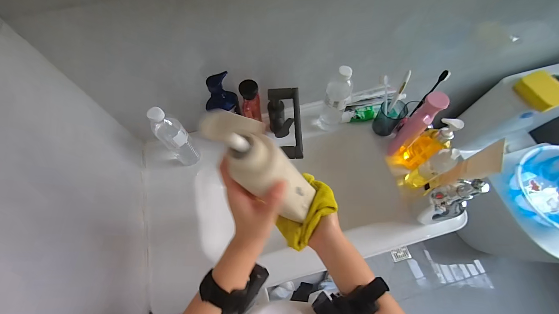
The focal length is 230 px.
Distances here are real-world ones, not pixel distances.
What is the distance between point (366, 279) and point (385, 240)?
0.46m

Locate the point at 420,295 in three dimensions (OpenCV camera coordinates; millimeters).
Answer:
(721, 709, 1201)

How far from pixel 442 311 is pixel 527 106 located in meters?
1.01

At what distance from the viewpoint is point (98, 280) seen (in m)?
0.41

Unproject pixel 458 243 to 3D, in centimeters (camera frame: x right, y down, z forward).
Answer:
(91.5, 44.2, 120.4)

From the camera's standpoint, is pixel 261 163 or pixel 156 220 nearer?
pixel 261 163

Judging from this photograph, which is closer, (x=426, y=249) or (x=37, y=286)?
(x=37, y=286)

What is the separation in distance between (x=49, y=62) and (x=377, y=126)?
761 millimetres

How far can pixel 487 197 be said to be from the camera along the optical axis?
3.365 ft

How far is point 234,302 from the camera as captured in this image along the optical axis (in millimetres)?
298

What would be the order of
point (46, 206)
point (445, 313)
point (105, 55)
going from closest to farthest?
point (46, 206), point (105, 55), point (445, 313)

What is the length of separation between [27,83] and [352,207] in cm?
92.3

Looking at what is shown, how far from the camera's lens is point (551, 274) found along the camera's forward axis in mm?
976

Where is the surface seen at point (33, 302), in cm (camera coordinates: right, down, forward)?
(-31.9, 18.9, 30.4)

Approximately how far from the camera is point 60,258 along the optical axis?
0.35m

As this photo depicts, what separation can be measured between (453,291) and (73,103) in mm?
1642

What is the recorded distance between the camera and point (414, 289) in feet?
3.98

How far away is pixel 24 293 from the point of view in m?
0.30

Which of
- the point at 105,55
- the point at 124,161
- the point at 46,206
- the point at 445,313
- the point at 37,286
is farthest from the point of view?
the point at 445,313

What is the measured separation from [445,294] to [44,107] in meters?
1.65

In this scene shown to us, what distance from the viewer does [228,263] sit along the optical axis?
12.12 inches

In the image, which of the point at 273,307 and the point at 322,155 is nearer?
the point at 273,307

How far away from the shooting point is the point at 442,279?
1.19m
